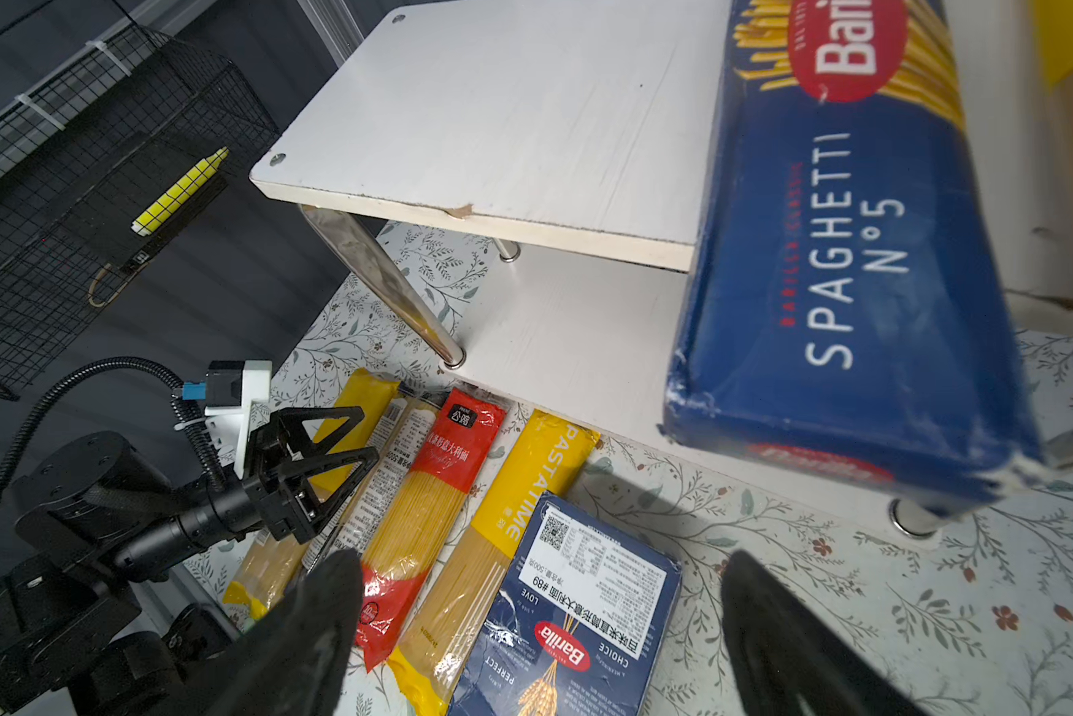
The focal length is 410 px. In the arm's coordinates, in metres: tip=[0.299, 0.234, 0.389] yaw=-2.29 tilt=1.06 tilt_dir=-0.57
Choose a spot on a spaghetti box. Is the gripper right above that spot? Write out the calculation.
Spaghetti box: pixel (564, 653)
Spot straight below the gripper: (633, 609)
Offset right in the image ~ -0.061 m
Offset up in the image ~ -0.028 m
Image right, in the arm's axes = (cos(yaw), sin(yaw)) = (cos(-2.29), sin(-2.29)) = (-0.659, -0.752)
Image up, in the arm's axes = (-sin(yaw), cos(yaw)) = (0.752, -0.659)
Move = offset right * image right + offset up * image up = -0.061 * (-0.659, -0.752) + (-0.028) * (0.752, -0.659) = (0.019, 0.064) m
Goal = tip + move = (0.299, 0.234) + (0.019, 0.064) = (0.318, 0.298) m
Distance to move = sqrt(0.019**2 + 0.064**2) = 0.067 m
Lined up (within 0.02 m)? 0.067 >= 0.02, so no
